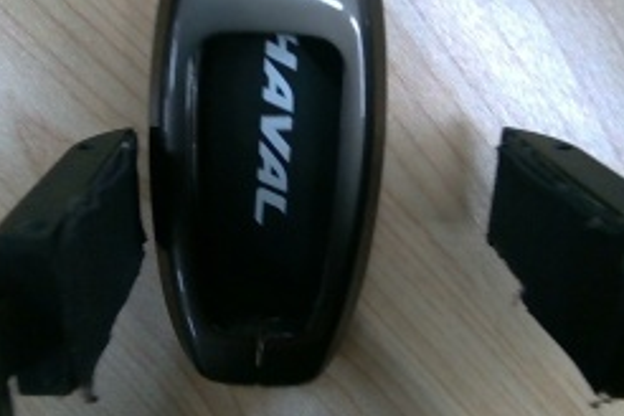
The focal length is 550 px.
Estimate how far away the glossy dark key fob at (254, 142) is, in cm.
9.3
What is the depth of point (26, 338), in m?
0.066
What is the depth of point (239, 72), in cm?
10.0
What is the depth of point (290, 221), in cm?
10.4
